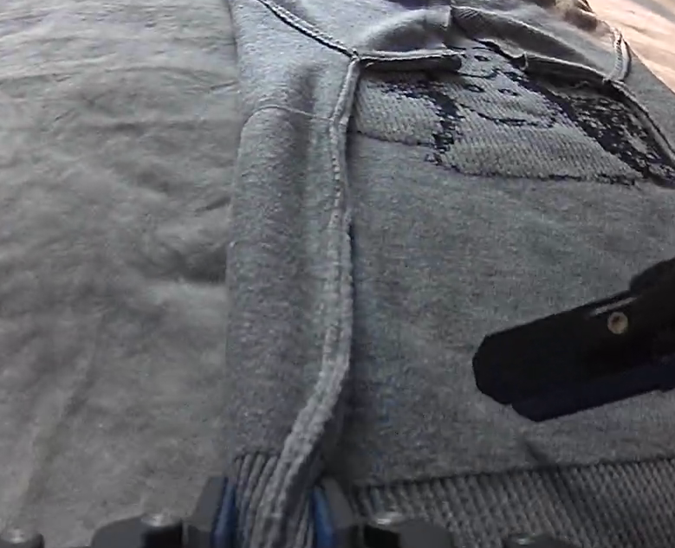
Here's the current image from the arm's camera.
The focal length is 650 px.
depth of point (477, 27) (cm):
44.7
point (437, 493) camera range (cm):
15.7
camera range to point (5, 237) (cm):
21.7
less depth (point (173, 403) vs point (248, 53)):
point (173, 403)
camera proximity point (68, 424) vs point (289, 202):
point (68, 424)
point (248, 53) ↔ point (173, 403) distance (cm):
23.0
